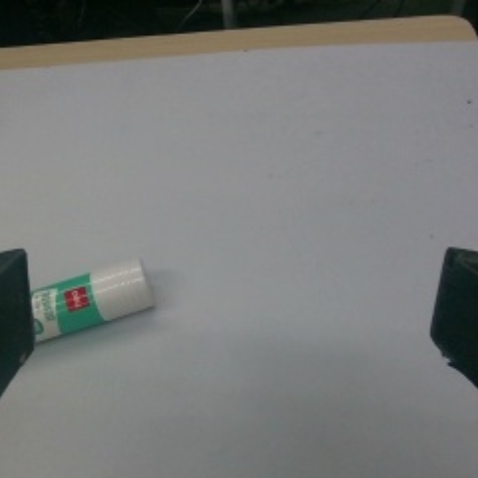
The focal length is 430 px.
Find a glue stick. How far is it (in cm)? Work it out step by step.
Location: (104, 293)
Edges: (80, 275), (95, 322)
Span in the image = sqrt((95 - 80)^2 + (322 - 275)^2) = 49 px
Real span: about 2.4 cm
Depth = focal length * real span / span in the image = 430 * 2.4 / 49 = 21.1 cm
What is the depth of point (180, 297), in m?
0.219
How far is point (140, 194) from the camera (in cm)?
27.7
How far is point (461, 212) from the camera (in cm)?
22.5
